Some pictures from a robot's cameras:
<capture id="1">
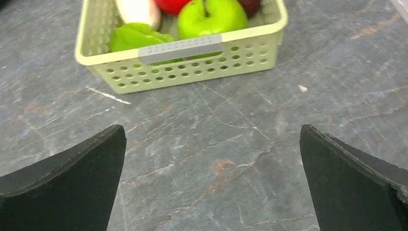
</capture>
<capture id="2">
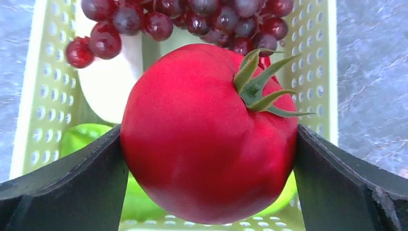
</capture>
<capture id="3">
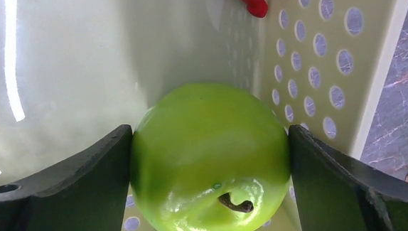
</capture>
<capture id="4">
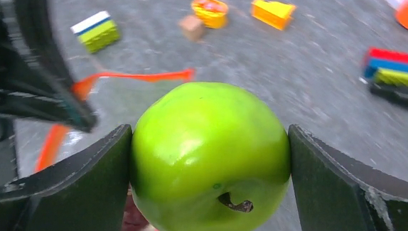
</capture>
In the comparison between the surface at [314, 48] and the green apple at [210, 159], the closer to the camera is the green apple at [210, 159].
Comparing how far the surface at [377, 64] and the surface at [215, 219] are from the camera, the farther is the surface at [377, 64].
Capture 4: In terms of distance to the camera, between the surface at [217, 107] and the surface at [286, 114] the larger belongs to the surface at [286, 114].
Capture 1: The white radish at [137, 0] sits 371 mm from the camera.
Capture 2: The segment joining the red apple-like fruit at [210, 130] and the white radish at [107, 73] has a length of 150 mm.
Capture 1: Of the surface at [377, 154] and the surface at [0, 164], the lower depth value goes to the surface at [377, 154].
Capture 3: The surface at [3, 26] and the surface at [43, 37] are 16 mm apart.
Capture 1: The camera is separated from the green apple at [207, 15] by 315 mm.
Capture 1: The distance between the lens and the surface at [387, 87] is 321 mm.
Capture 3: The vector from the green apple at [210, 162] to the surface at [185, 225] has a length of 30 mm.
